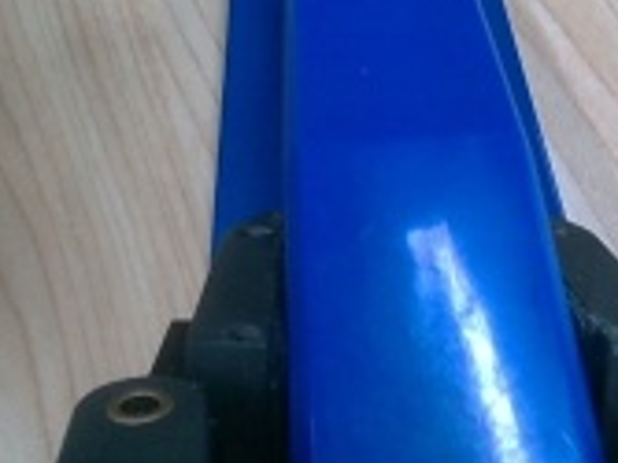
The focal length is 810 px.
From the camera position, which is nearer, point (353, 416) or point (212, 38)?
point (353, 416)

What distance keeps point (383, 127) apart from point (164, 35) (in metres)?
0.09

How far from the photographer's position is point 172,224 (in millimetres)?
140

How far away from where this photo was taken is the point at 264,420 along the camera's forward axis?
0.07 metres

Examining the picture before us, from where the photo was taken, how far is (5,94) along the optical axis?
0.514ft

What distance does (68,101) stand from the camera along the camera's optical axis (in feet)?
0.51

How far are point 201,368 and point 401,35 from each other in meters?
0.05

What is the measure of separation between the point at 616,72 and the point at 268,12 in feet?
0.22

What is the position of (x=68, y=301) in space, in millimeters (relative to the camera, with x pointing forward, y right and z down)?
(135, -40, 12)

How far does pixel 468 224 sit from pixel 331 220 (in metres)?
0.01

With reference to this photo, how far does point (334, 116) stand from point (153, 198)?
6.1 cm

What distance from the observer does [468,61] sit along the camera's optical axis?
0.10 meters

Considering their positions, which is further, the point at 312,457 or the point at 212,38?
the point at 212,38

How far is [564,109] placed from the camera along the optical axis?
145 millimetres

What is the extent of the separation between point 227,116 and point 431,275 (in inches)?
2.97

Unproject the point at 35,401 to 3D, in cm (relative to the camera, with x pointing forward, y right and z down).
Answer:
(12.8, -4.3, 2.7)

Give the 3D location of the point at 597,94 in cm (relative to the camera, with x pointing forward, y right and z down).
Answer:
(14.6, 5.3, -2.5)

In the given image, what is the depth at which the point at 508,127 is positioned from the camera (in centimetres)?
8.9

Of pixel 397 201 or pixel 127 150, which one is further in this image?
pixel 127 150

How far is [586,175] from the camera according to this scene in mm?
138

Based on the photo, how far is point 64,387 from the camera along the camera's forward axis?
5.05 inches
